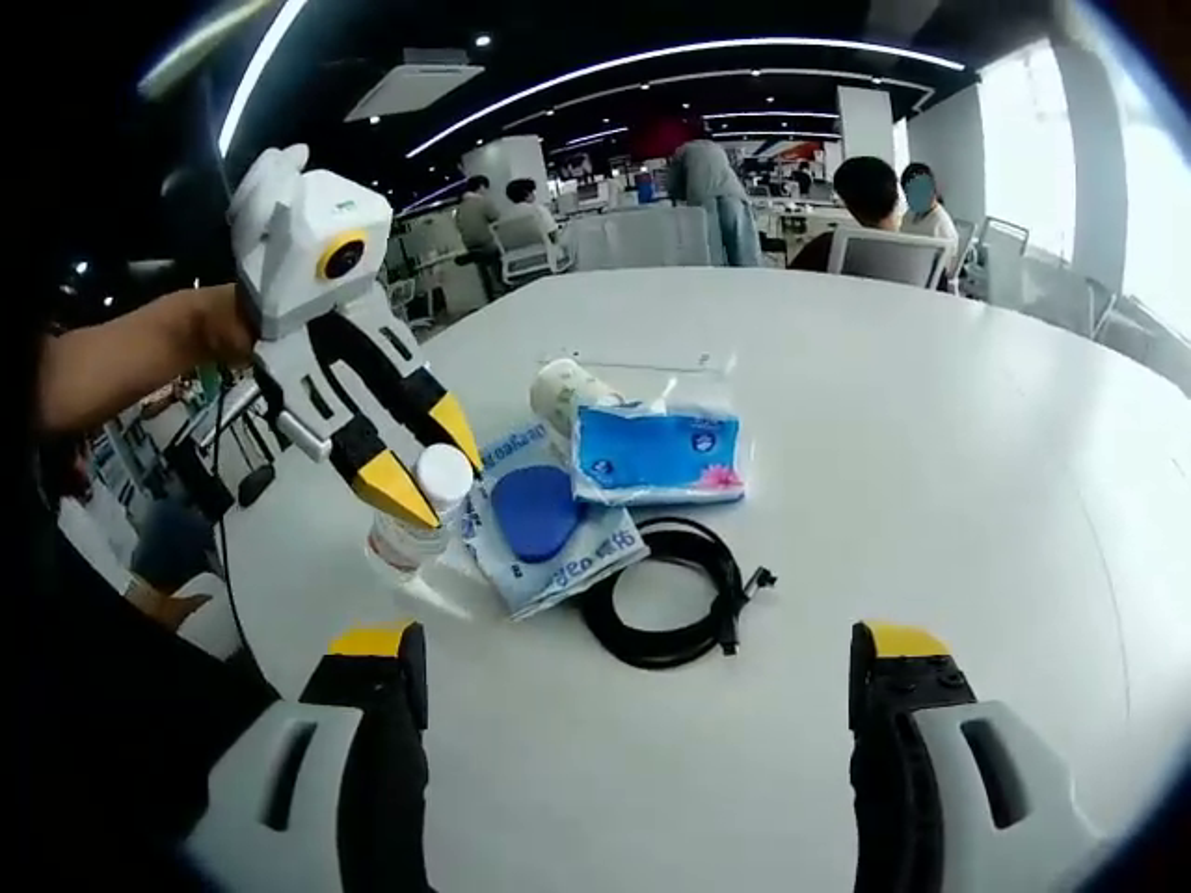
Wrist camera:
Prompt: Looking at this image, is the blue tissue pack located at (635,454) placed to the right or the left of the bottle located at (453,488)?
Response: right

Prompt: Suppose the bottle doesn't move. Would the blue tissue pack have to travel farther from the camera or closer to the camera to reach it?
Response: closer

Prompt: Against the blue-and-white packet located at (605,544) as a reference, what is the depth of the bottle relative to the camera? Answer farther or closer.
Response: closer

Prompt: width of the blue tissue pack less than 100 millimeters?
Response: yes

